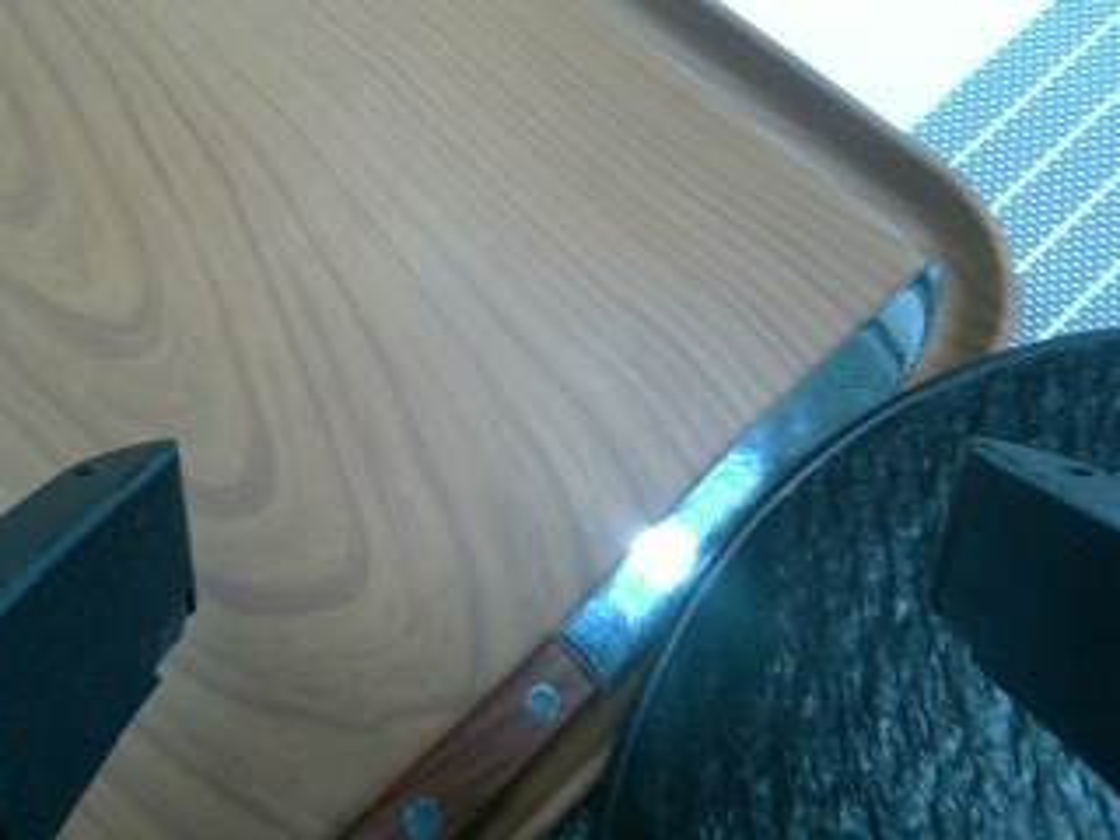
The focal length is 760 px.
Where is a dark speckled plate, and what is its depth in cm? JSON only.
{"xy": [820, 722], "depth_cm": 11.8}
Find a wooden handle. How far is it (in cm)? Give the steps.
Location: (442, 796)
Endpoints: (448, 735), (503, 790)
Size in pixels = √((503 - 448)² + (790 - 735)²) = 78 px
True size ≈ 1.3 cm
Depth = focal length × true size / size in pixels = 760 × 1.3 / 78 = 12.7 cm
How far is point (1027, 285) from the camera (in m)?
0.156
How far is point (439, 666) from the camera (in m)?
0.140
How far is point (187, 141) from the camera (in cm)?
17.9
